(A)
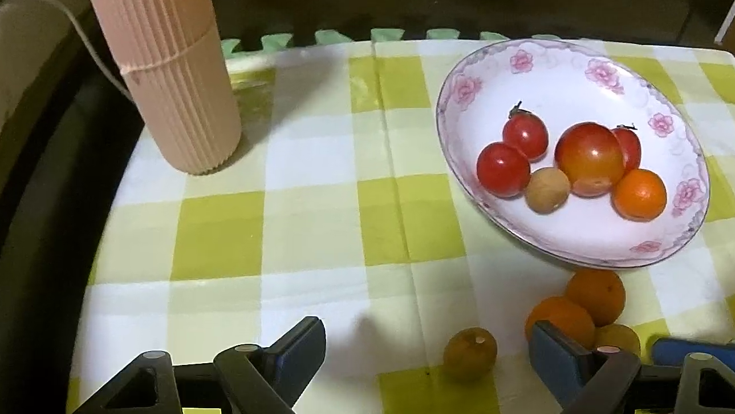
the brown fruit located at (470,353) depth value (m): 0.183
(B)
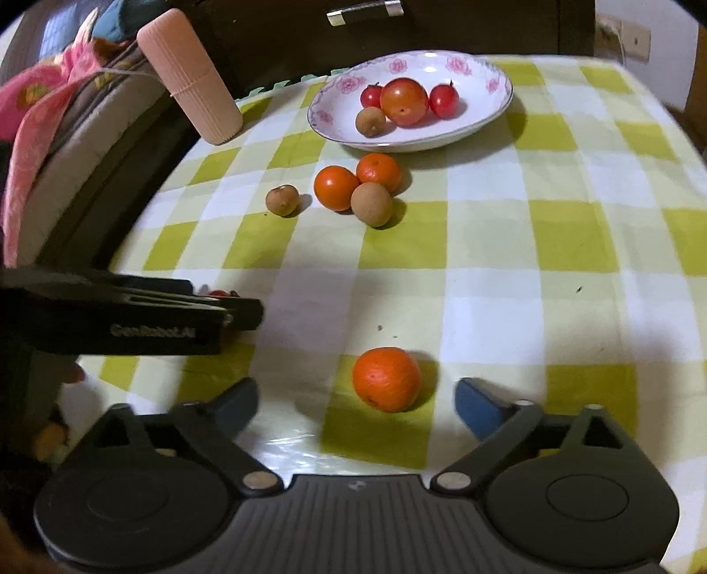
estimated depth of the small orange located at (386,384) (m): 0.140
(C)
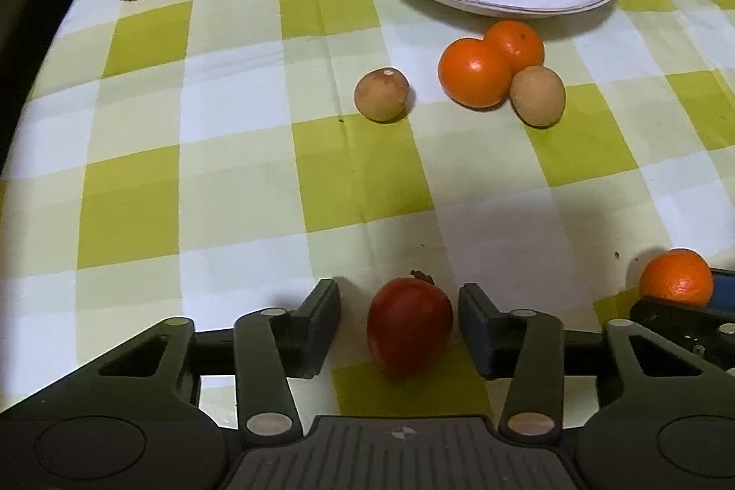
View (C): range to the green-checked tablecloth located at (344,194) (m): 0.187
